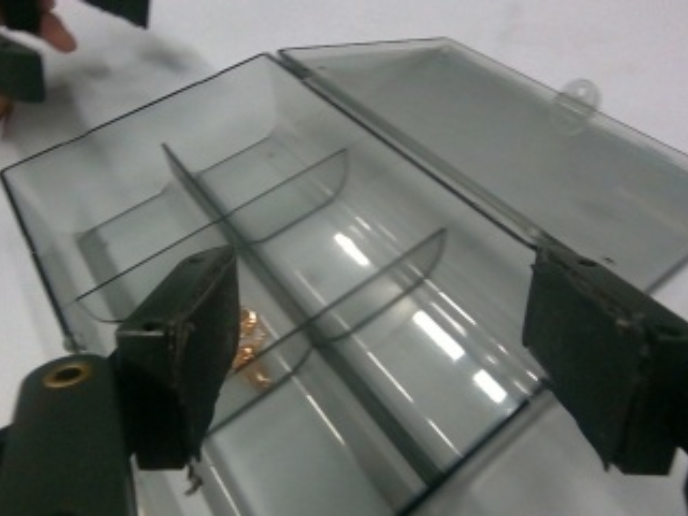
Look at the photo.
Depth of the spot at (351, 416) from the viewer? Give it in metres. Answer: 0.152 metres from the camera.
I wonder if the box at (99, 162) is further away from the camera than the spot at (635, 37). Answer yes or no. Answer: No
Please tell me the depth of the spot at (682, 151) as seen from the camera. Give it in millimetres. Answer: I'd say 220 millimetres.
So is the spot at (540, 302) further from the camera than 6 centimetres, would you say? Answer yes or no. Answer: Yes
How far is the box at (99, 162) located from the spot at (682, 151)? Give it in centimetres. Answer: 26.3 centimetres or so.
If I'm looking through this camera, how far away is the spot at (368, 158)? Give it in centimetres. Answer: Looks like 18.4 centimetres.
